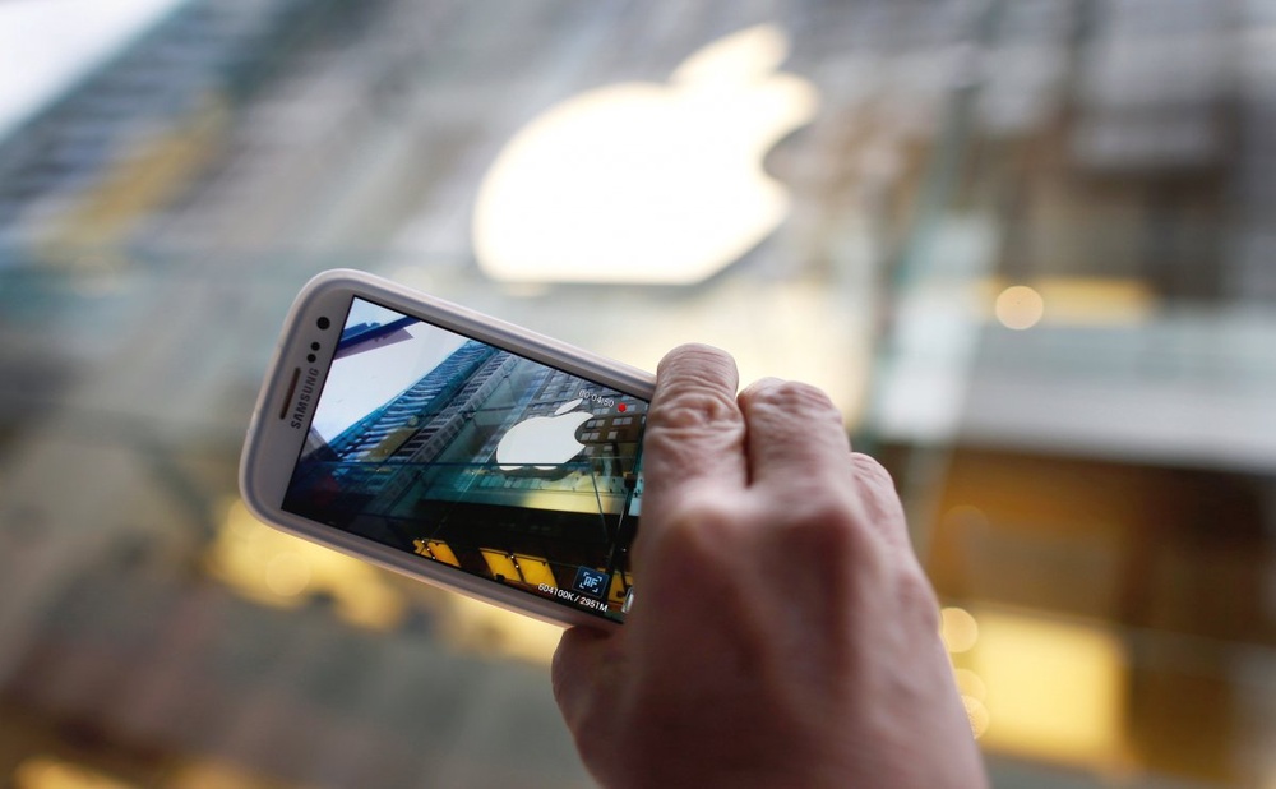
The camera is separated from the white smartphone by 286 millimeters.
Width-wise, the white smartphone comes in at 73 millimeters.
